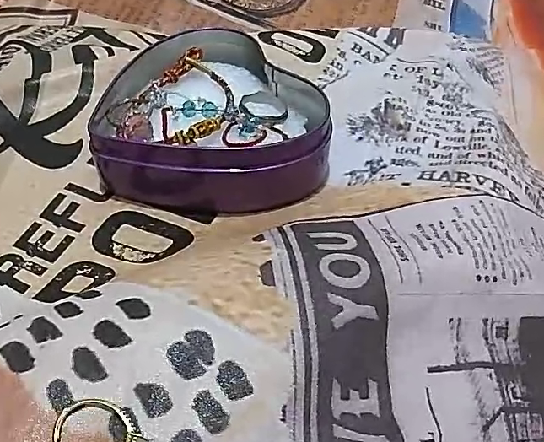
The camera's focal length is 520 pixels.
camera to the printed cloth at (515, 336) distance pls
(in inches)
about 6.5 inches
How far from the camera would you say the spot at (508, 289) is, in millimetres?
about 173 millimetres
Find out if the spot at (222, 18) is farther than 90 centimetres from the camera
no
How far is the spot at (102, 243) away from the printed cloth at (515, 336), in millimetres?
about 162 millimetres
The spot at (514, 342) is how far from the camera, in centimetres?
about 16.5 centimetres
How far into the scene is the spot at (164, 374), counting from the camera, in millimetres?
about 126 millimetres
